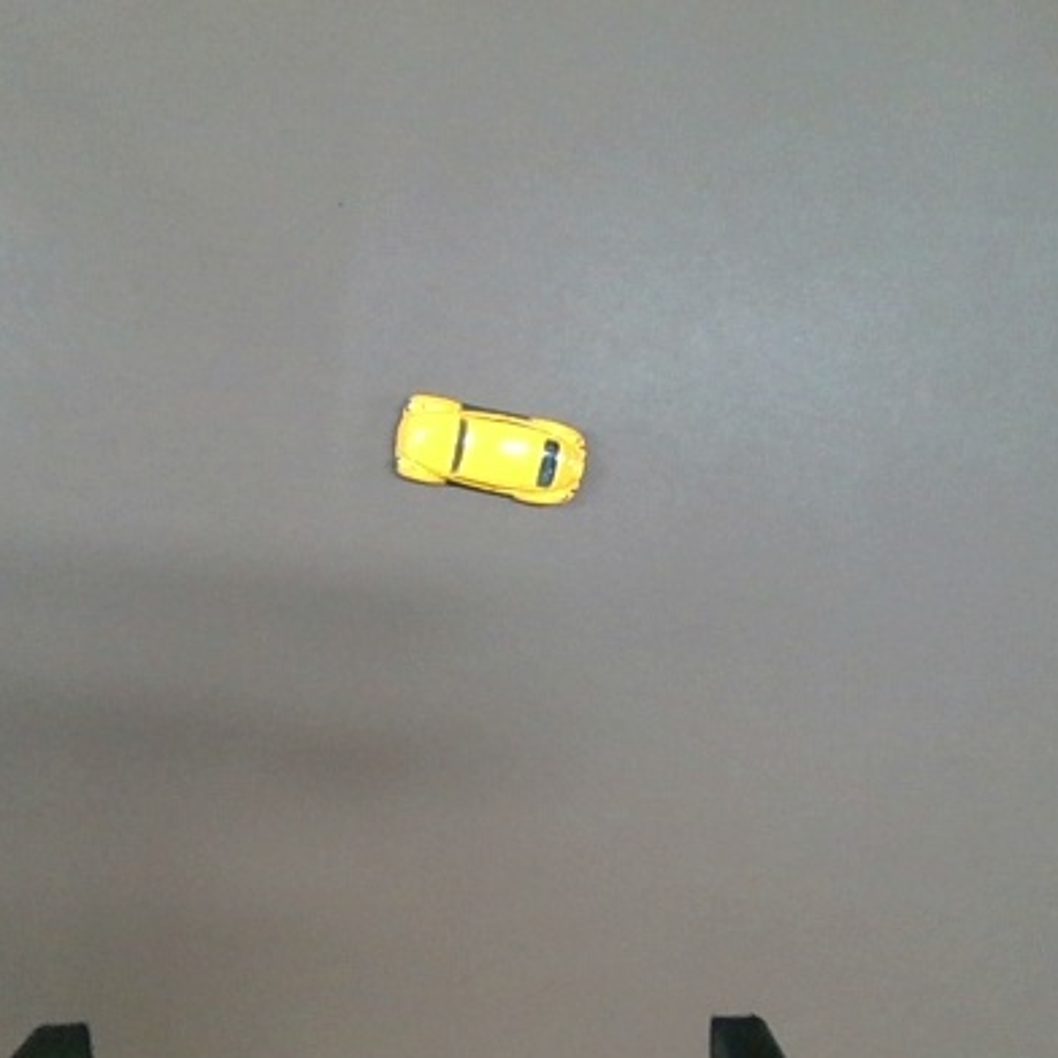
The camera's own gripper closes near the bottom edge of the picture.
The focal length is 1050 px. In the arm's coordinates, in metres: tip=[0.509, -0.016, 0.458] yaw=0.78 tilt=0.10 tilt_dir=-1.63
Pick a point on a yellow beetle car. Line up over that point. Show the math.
Yellow beetle car: at (526, 458)
Going straight down, the gripper lands at: (508, 612)
Gap right in the image ≈ 0.012 m
Gap up in the image ≈ 0.088 m
Image right, in the arm's axes = (cos(yaw), sin(yaw)) = (cos(0.78), sin(0.78)) = (0.711, 0.703)
Image up, in the arm's axes = (-sin(yaw), cos(yaw)) = (-0.703, 0.711)
Move = gap right × image right + gap up × image up = 0.012 × (0.711, 0.703) + 0.088 × (-0.703, 0.711) = (-0.053, 0.071) m
New position = tip + move = (0.509, -0.016) + (-0.053, 0.071) = (0.456, 0.055) m
Length of the move = √((-0.053)² + 0.071²) = 0.089 m
Lined up before the move (within 0.02 m)? 0.089 ≥ 0.02, so no
